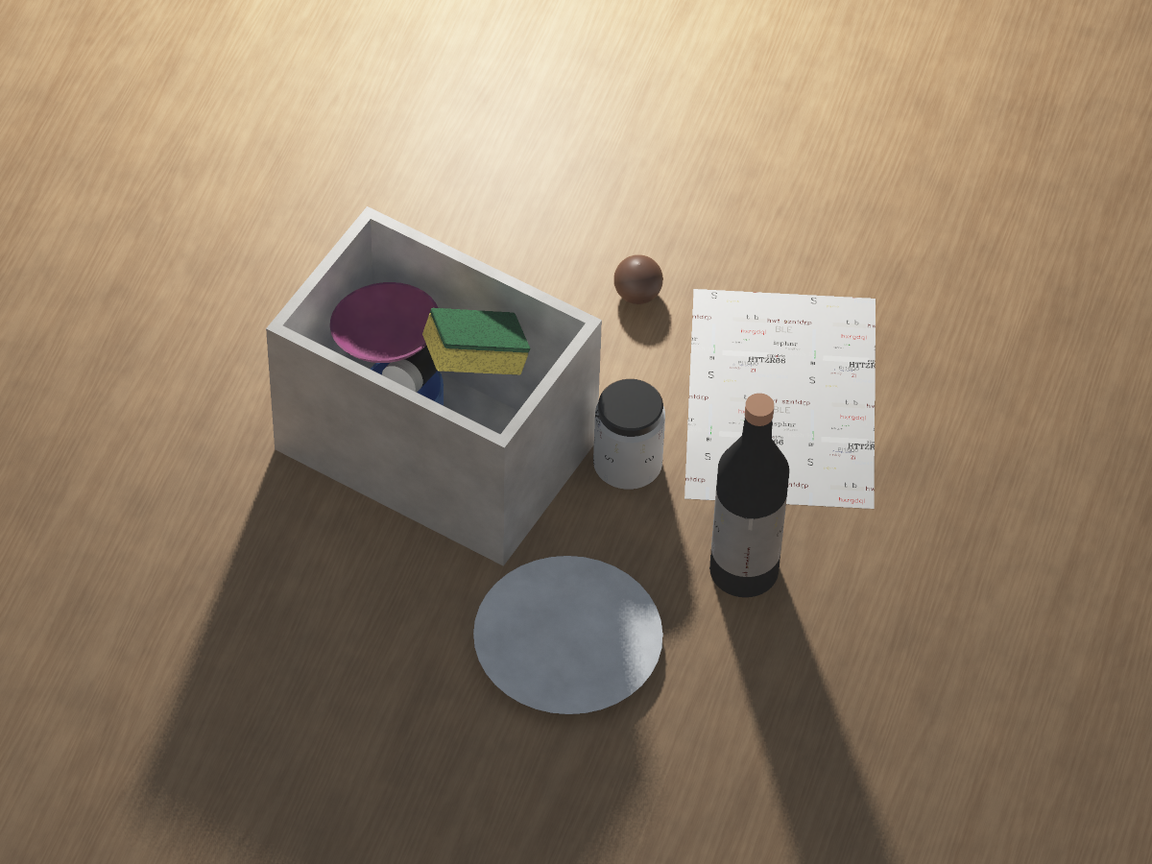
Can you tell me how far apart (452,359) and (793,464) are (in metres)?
0.433

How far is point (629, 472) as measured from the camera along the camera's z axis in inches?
170.94

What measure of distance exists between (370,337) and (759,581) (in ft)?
1.647

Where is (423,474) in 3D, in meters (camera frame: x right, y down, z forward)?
(-0.165, 0.046, 4.261)

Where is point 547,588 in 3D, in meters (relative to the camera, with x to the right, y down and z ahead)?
(-0.031, 0.171, 4.284)

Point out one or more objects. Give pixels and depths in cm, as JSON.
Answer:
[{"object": "bowl", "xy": [382, 322], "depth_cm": 432.3}, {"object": "jar", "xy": [629, 434], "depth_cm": 428.9}]

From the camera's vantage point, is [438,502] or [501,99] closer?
[438,502]

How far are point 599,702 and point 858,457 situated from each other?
0.445 meters

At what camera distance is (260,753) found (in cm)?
416.2

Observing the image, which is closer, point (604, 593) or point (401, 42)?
point (604, 593)

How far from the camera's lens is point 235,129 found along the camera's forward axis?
4674 mm

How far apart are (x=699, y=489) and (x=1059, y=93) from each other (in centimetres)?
73.8

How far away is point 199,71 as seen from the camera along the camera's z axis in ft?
15.506

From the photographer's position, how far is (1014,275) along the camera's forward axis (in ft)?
14.978

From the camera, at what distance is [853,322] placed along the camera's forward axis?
177.94 inches

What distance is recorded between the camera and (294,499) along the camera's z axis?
435.7 centimetres

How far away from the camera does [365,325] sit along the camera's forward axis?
14.174ft

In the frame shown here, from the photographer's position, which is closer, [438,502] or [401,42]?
[438,502]
